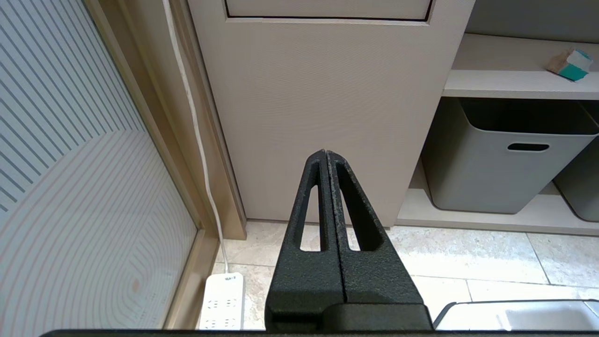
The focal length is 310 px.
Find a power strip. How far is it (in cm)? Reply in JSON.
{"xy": [221, 314], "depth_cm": 68.9}
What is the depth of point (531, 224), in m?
0.81
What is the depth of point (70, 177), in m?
0.36
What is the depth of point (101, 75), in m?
0.40
